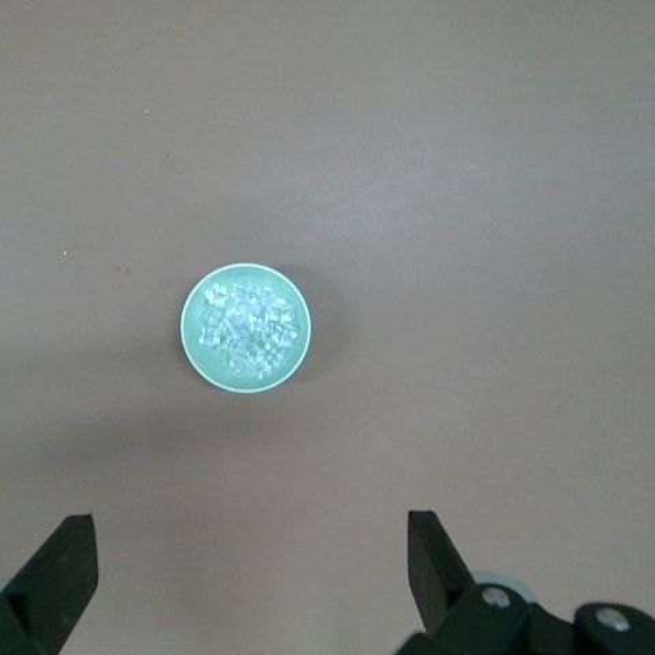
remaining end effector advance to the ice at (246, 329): 41.1 centimeters
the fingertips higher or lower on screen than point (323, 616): Higher
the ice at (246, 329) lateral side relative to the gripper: Left
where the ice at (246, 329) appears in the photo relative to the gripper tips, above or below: Above
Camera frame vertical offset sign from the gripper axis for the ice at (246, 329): Up
